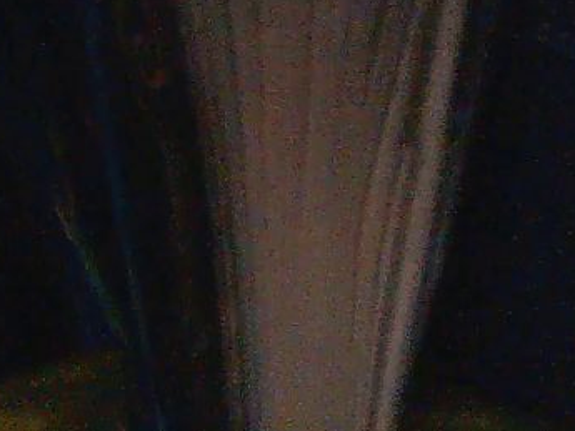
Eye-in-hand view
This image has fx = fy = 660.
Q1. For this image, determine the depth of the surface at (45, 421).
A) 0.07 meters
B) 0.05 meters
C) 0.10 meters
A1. A

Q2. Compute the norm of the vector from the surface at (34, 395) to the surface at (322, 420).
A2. 0.03 meters

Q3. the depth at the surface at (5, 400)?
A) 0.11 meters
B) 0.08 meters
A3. B

